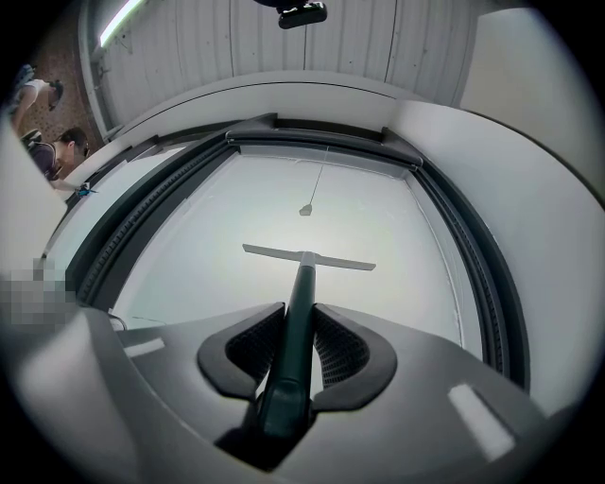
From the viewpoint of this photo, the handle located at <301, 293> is one hundred fourteen millimetres away.
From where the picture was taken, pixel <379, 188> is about four hundred fifty-three millimetres away.
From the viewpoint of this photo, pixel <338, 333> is seventy millimetres away.
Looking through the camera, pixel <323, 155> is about five hundred thirteen millimetres away.
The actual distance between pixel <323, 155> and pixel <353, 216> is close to three hundred sixteen millimetres.
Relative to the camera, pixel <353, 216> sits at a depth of three hundred fifty millimetres.
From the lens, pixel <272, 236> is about two hundred ninety-seven millimetres away.
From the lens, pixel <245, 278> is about two hundred thirty-six millimetres away.
